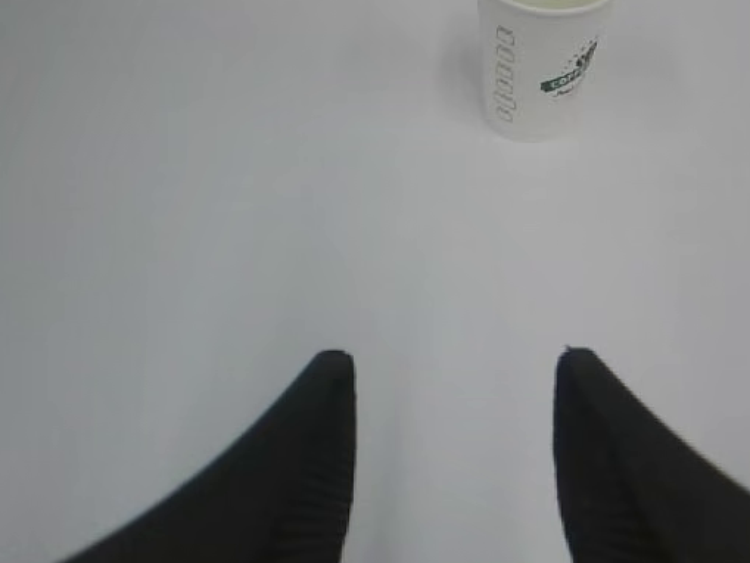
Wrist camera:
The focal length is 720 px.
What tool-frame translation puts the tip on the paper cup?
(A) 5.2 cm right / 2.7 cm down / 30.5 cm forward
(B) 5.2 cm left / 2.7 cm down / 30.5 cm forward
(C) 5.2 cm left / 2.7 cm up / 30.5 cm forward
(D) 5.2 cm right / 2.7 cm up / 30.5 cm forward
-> (D) 5.2 cm right / 2.7 cm up / 30.5 cm forward
